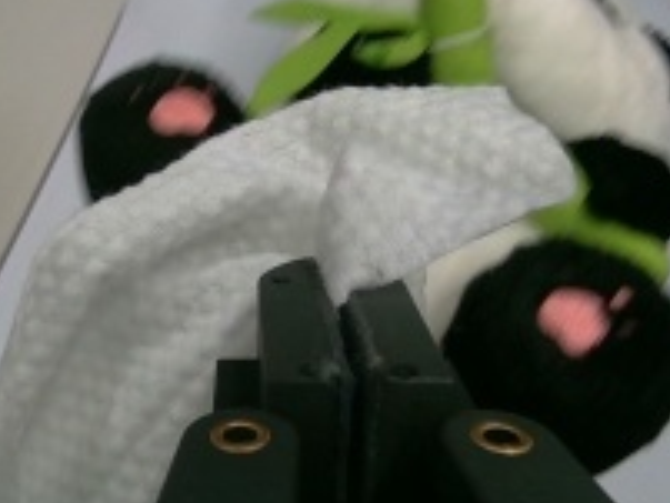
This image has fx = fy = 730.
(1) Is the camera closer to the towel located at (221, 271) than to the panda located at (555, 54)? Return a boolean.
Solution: true
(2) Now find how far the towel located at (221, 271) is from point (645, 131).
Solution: 0.173 metres
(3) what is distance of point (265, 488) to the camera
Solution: 0.062 metres
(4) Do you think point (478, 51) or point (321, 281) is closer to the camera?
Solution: point (321, 281)
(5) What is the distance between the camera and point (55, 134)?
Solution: 0.308 metres
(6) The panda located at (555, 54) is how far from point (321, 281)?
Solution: 0.148 metres
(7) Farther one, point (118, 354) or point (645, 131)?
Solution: point (645, 131)
